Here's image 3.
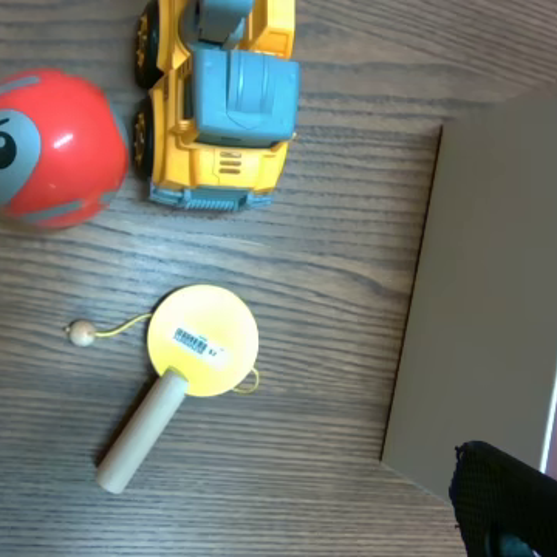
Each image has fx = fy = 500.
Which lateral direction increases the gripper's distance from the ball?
Right
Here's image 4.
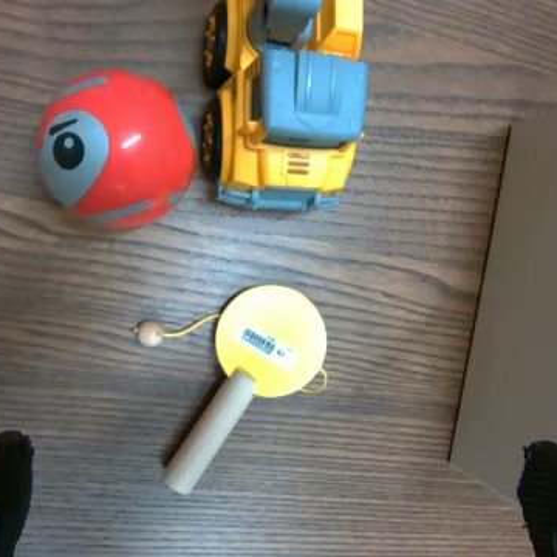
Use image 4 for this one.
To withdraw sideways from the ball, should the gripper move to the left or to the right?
Right
